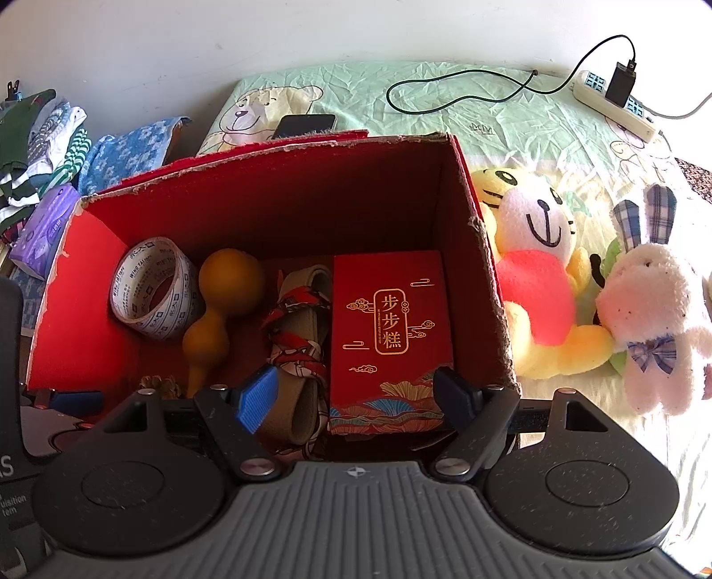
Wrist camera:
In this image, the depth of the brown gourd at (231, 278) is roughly 23.3 cm.
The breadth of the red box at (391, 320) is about 7.7 cm.
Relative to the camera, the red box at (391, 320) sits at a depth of 21.8 cm.
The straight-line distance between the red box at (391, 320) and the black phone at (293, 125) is 28.4 cm.
